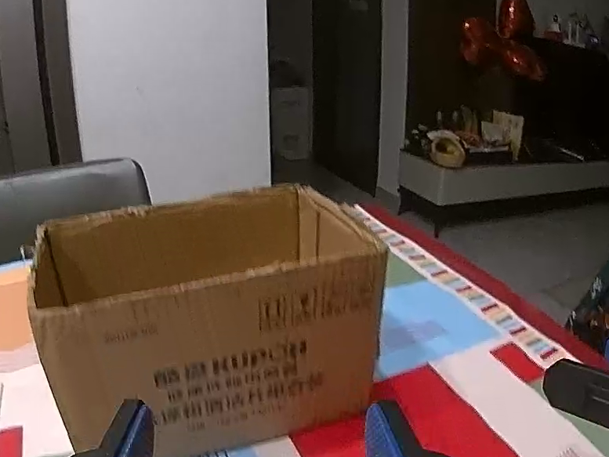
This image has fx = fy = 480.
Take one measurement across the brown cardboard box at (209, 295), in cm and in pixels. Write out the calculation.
True size ~ 20.3 cm
Opposite edges: (196, 201), (231, 446)
Size in the image = sqrt((231 - 196)**2 + (446 - 201)**2) = 247 px
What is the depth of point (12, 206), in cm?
70.2
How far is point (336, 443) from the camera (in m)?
0.360
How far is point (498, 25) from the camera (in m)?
2.330
